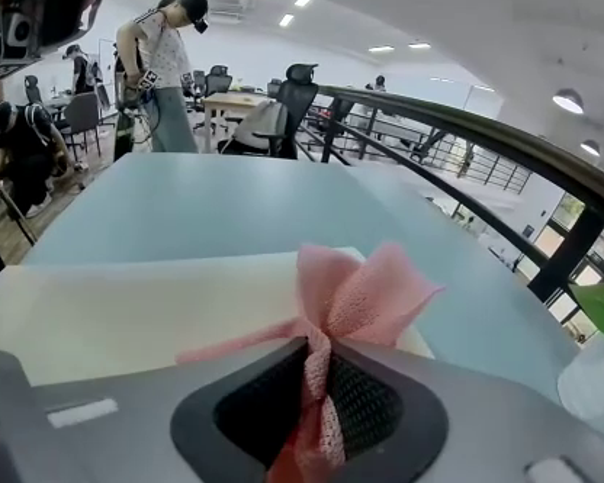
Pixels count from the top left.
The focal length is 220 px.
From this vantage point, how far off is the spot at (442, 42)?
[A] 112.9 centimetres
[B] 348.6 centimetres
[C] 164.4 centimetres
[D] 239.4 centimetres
[D] 239.4 centimetres
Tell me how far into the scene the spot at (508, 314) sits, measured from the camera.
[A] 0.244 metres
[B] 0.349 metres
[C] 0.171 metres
[A] 0.244 metres
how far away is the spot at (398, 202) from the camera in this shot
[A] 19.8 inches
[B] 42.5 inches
[A] 19.8 inches
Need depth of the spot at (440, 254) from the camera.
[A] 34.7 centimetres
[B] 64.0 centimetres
[A] 34.7 centimetres
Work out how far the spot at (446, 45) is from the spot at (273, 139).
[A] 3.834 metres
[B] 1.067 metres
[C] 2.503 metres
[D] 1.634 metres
[A] 3.834 metres
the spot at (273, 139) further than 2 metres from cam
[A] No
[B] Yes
[A] No
